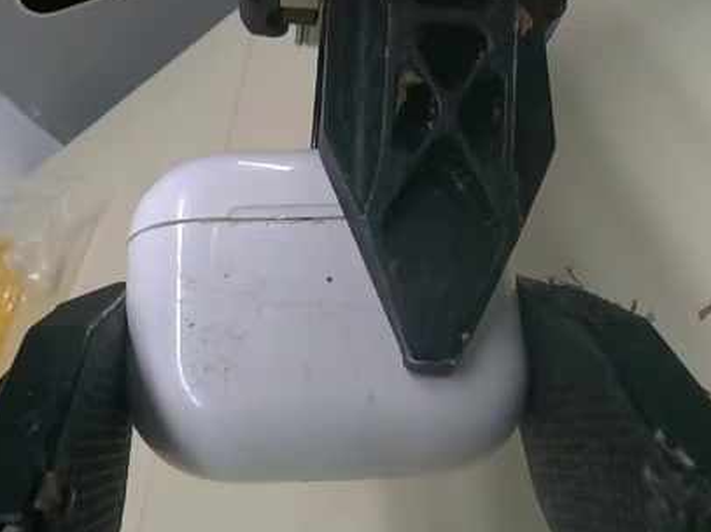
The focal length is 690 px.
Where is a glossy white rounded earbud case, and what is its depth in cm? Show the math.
Position in the image: (267, 331)
Edge pixels: (321, 164), (330, 479)
Span in pixels = sqrt((330 - 321)^2 + (479 - 164)^2) = 315 px
Physical span ≈ 4.0 cm
Distance from the camera = focal length * physical span / span in pixels = 690 * 4.0 / 315 = 8.8 cm
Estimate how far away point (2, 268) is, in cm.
53.0
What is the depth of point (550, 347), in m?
0.08
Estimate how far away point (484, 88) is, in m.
0.08
